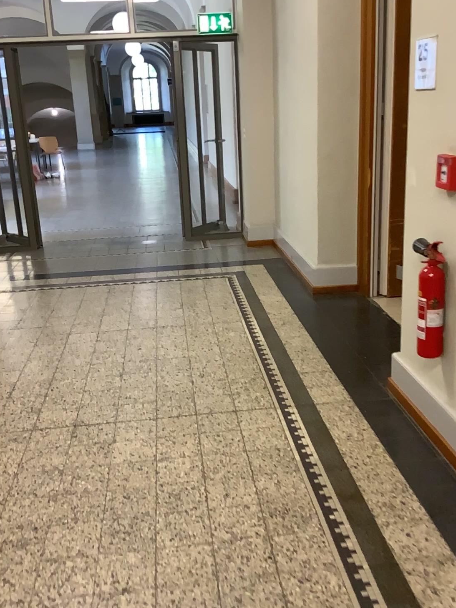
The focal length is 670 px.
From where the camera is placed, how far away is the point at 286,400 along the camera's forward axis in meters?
3.48

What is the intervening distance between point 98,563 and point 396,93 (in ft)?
11.8

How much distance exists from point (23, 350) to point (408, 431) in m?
2.50

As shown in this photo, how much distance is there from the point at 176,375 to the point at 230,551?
160 cm

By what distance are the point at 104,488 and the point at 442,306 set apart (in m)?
1.60

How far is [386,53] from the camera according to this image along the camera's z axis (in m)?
4.60

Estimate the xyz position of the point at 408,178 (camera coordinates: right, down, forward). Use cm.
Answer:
(85, -59, 311)

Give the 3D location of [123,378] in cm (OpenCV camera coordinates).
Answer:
(-60, 43, 384)

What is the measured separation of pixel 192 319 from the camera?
479 centimetres

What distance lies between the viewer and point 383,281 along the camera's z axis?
187 inches

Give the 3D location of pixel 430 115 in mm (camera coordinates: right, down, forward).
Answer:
(863, -802, 2817)

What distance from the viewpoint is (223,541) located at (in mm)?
2408

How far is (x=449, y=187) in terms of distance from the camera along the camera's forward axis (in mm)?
2682

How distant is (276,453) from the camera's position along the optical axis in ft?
9.73

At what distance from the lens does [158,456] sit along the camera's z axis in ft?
9.79

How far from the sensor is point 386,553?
7.49ft
